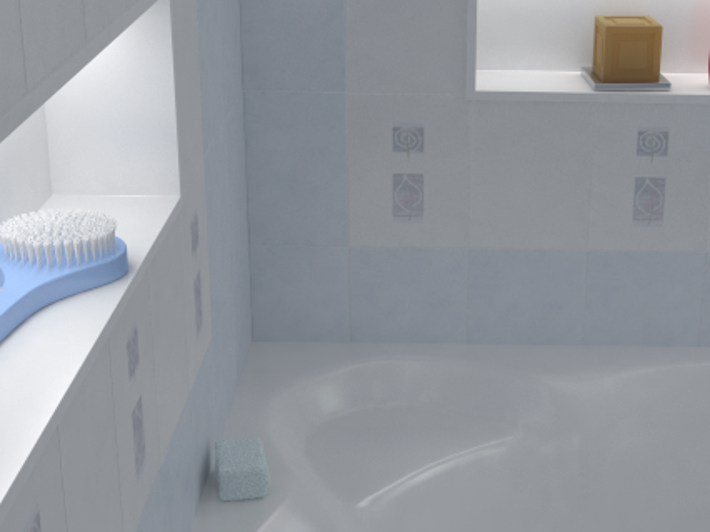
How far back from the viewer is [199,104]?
2517 mm

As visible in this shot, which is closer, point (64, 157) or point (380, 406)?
point (64, 157)

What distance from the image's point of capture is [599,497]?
9.80 feet

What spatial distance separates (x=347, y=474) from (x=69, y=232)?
1020 mm

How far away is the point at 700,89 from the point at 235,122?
0.96m

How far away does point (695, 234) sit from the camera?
121 inches

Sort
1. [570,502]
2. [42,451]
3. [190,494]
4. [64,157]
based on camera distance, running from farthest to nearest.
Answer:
1. [570,502]
2. [190,494]
3. [64,157]
4. [42,451]

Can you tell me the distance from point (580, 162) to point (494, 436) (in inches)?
23.4

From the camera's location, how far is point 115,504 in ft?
6.27

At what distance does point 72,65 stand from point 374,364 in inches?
61.9

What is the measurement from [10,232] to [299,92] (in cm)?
118

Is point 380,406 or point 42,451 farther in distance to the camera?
point 380,406

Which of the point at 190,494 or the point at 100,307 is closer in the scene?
the point at 100,307

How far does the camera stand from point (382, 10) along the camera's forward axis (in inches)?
117

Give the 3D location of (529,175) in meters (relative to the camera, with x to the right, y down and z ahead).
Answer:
(0.36, -0.19, 3.07)

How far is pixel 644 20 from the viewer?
3.06m

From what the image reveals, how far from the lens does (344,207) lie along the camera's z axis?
10.2 ft

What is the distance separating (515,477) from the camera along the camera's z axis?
2.96 m

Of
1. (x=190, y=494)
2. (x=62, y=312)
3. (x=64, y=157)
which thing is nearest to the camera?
(x=62, y=312)

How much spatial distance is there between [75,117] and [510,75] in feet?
3.77

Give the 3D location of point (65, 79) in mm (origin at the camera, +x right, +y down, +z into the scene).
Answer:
(-309, -200, 1630)

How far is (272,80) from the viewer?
3.03m

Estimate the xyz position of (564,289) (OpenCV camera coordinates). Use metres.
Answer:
(0.45, 0.05, 3.15)
